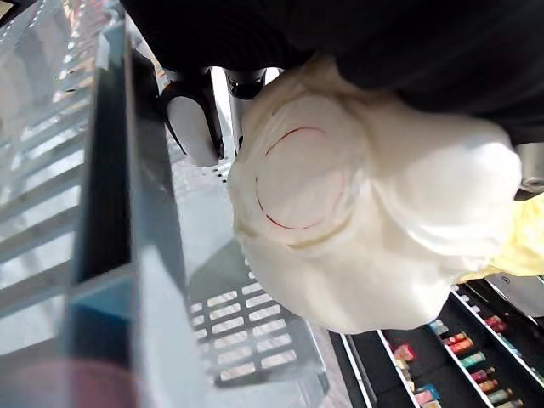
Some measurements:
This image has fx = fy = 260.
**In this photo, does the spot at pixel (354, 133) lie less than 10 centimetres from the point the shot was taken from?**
Yep.

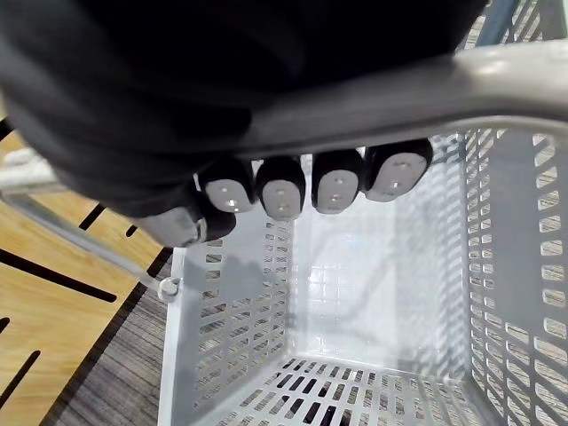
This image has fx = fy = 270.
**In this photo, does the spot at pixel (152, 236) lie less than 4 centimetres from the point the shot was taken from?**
Nope.

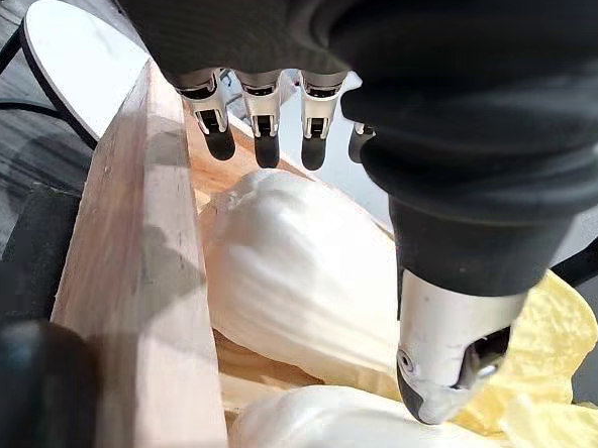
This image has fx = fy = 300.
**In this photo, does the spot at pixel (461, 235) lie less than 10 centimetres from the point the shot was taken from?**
Yep.

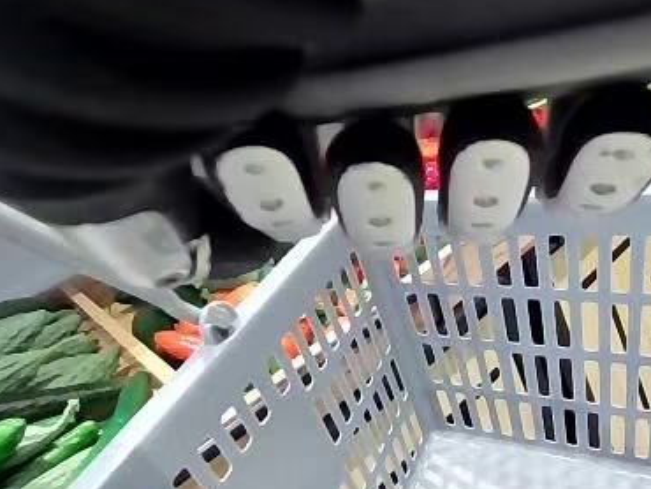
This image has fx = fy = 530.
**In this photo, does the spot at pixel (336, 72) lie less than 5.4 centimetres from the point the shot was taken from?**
Nope.

